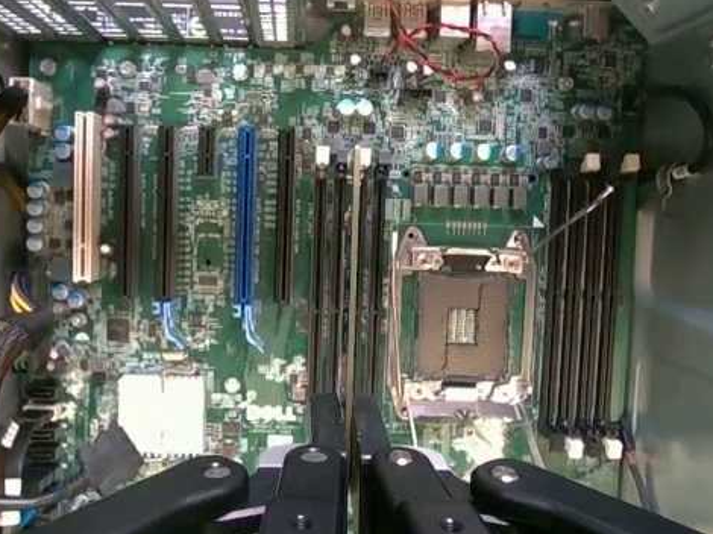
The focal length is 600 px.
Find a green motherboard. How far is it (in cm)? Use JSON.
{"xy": [270, 182], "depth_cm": 30.9}
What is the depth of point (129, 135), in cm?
29.8
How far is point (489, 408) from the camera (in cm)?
31.3
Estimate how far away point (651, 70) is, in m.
0.302
